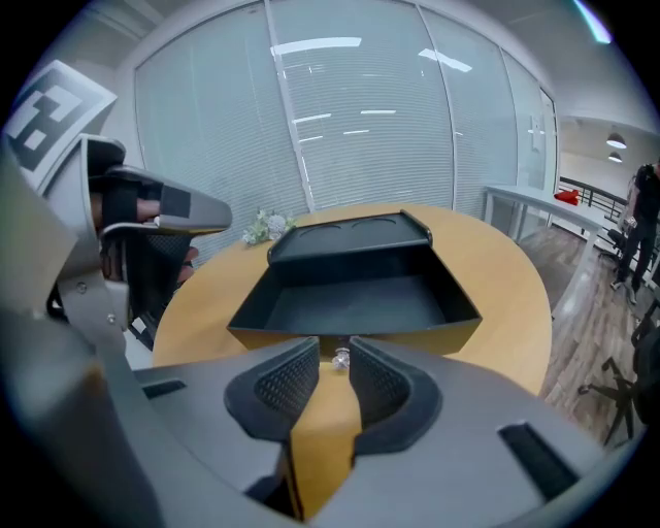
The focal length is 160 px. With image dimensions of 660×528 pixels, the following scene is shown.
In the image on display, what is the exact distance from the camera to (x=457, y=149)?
77.6cm

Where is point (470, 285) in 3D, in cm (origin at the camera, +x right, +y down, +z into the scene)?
(19.6, 3.1, 17.8)

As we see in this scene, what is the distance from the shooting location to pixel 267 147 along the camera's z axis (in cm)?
69.6

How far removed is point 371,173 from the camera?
32.75 inches

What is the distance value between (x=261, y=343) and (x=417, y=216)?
0.553 metres

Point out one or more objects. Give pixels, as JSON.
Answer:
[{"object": "small silver knob", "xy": [337, 357]}]

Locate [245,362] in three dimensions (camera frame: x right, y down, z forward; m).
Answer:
(-0.042, 0.048, 0.062)

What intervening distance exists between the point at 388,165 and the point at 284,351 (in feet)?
3.404

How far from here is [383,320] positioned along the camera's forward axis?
165mm

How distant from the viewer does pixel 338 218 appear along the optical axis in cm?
62.5

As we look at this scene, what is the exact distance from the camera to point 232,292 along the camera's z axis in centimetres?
28.7

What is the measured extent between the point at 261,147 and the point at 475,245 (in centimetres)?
100.2

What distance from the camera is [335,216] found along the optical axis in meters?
0.679

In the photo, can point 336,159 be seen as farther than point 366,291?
Yes

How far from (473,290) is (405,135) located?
1.013 m

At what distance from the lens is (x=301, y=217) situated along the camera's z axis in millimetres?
833

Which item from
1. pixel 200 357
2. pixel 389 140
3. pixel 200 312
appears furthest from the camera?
pixel 389 140

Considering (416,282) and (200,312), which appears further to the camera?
(200,312)
